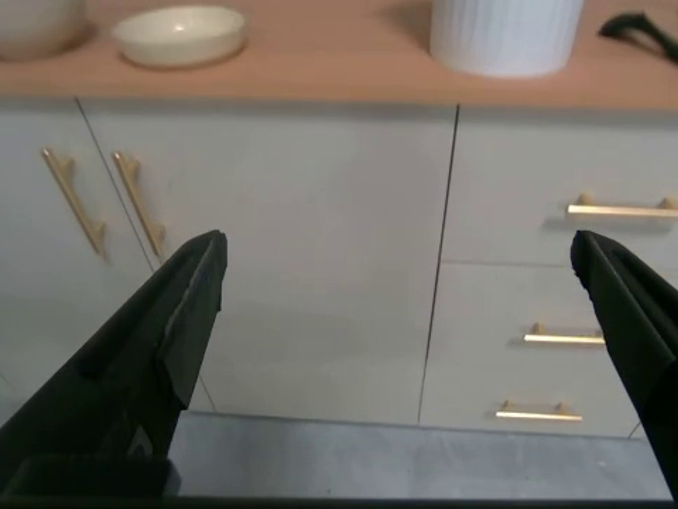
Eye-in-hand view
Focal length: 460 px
the surface at (x=336, y=72) depth estimate:
42.4 cm
measured distance the surface at (x=252, y=171) to the surface at (x=408, y=197):
16.9 cm
the surface at (x=462, y=472) distance to camera:
84.8 cm
nearest to cam (the surface at (x=578, y=365)|the surface at (x=408, y=197)):
the surface at (x=408, y=197)
range delta the surface at (x=569, y=422) minus the surface at (x=252, y=171):
28.4 cm
d(the surface at (x=462, y=472), the surface at (x=569, y=422)):
21.7 cm
the surface at (x=52, y=122) z-depth:
48.6 cm
